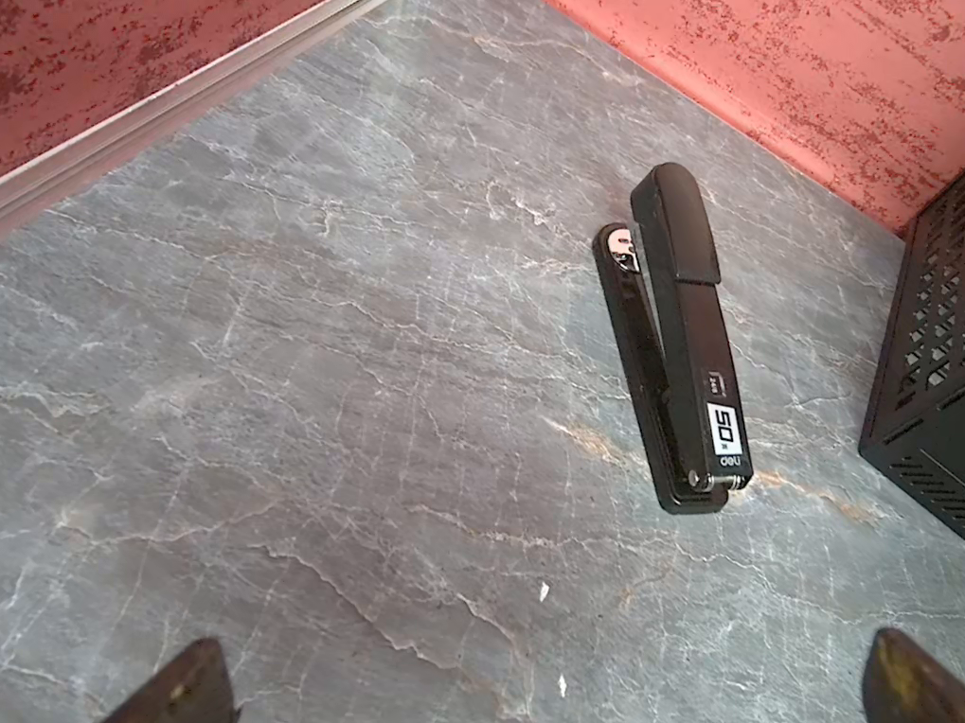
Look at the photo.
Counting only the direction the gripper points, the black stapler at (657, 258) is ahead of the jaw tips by 21.0 cm.
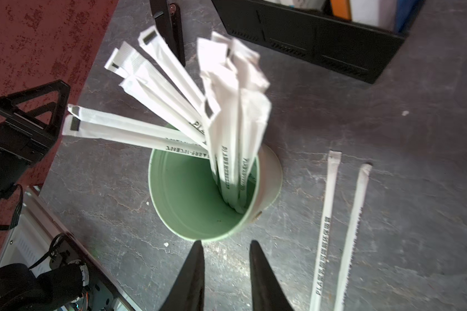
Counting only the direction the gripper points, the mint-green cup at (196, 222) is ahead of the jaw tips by 7.1 cm.
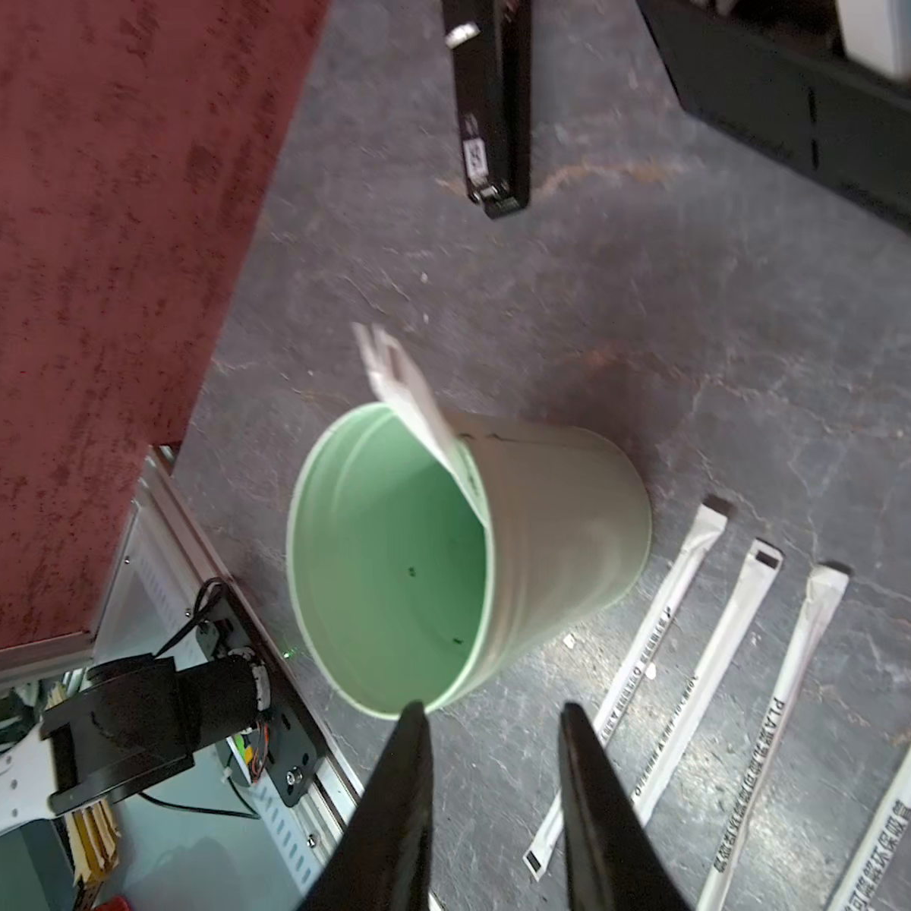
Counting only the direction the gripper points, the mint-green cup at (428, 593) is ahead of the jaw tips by 14.1 cm.
